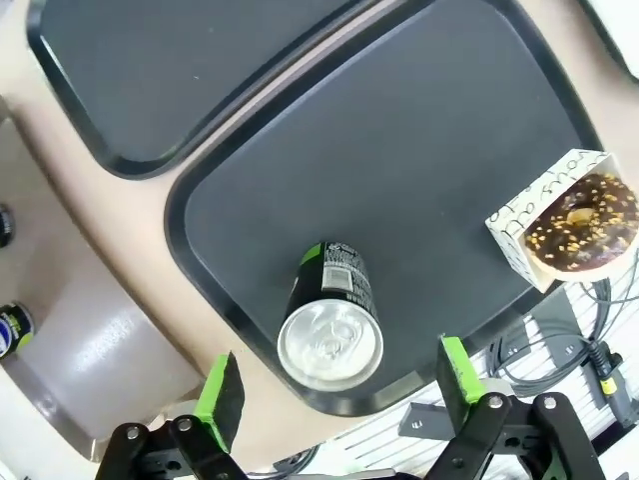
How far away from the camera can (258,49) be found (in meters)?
0.235

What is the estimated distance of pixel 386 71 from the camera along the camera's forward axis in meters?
0.239

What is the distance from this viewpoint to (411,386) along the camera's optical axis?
0.320 metres

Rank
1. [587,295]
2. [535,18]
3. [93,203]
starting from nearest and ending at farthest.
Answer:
[535,18], [93,203], [587,295]

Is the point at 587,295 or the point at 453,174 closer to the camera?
the point at 453,174

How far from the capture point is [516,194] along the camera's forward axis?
10.49 inches

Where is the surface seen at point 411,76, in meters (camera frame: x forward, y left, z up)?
(0.240, -0.063, 0.135)

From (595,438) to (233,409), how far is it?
2.800 feet

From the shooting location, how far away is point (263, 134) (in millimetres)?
256

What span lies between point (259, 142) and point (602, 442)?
0.878 meters

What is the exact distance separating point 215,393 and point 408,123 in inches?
8.86

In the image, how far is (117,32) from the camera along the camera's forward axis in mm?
226

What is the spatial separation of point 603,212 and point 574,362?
42.7 cm

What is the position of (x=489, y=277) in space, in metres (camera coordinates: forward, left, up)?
(0.290, -0.141, -0.016)

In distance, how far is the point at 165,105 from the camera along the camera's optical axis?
0.249 metres

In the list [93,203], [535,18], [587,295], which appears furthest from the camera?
[587,295]

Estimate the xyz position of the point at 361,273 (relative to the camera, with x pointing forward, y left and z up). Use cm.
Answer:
(23.1, -2.3, -0.9)

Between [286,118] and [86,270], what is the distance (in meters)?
0.235

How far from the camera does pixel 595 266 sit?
191 mm

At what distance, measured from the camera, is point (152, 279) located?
29.6 centimetres

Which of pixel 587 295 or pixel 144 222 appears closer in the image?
pixel 144 222
